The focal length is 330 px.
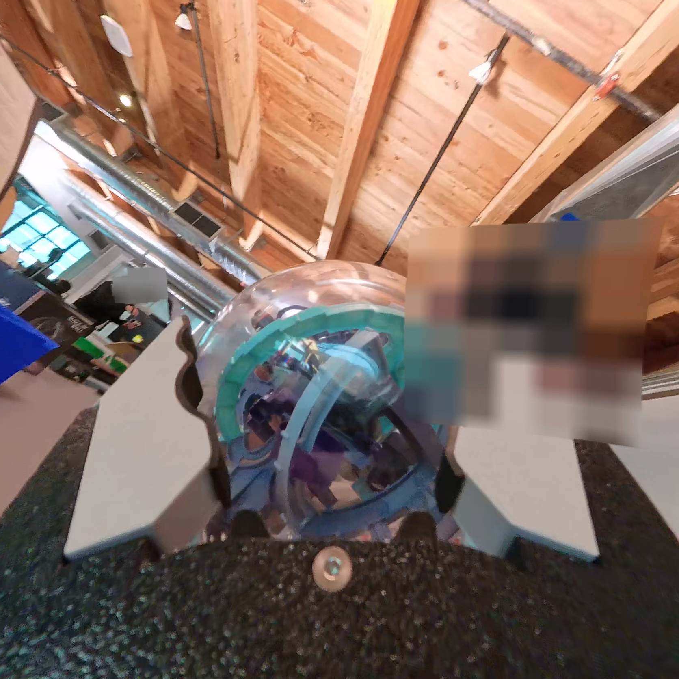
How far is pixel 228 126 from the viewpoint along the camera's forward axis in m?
3.192

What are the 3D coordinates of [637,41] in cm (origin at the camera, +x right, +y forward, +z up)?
(133.8, 150.9, 133.6)

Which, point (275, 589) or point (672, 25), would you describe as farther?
point (672, 25)

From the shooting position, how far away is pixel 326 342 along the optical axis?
0.458ft

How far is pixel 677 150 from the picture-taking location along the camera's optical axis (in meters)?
1.300

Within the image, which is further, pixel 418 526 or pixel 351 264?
pixel 351 264

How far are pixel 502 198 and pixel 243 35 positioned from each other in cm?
239.8

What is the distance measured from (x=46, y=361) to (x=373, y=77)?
237.9 centimetres

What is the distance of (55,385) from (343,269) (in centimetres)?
100.3

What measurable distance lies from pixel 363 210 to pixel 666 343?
118.28 inches

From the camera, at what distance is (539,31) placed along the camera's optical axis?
183.7cm

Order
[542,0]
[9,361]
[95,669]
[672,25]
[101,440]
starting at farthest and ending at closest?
[542,0], [672,25], [9,361], [101,440], [95,669]

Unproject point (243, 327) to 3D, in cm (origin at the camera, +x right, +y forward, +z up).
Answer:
(-4.5, 15.4, 0.6)

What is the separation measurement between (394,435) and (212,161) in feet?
17.075

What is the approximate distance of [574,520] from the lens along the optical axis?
6.1cm

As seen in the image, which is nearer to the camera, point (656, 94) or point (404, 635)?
point (404, 635)

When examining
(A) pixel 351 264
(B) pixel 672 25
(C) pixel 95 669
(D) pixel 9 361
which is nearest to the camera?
(C) pixel 95 669

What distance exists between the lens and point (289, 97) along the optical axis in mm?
3015

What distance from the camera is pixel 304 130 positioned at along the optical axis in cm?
320.1

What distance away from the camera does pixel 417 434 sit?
0.433ft

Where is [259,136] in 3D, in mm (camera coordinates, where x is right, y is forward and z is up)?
(-868, 3579, 2207)

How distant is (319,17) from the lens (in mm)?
2385

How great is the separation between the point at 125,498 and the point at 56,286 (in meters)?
4.831
